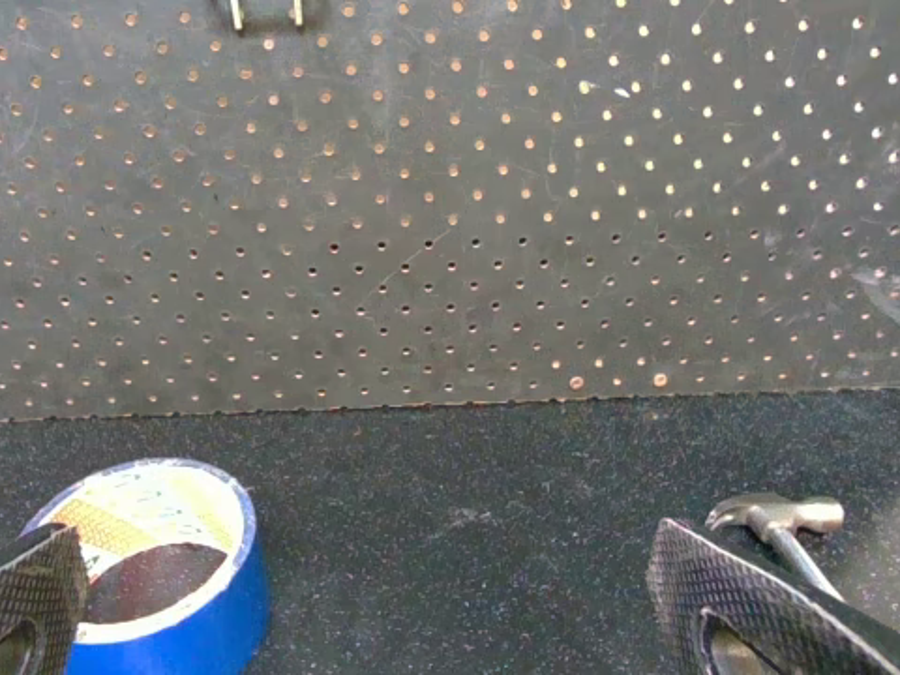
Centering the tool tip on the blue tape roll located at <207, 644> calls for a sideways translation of 5.8 cm to the left.
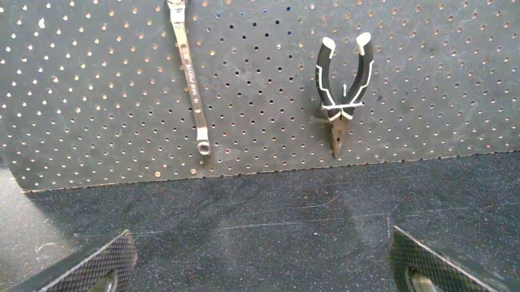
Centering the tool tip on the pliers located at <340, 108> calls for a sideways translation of 8.6 cm to the right.
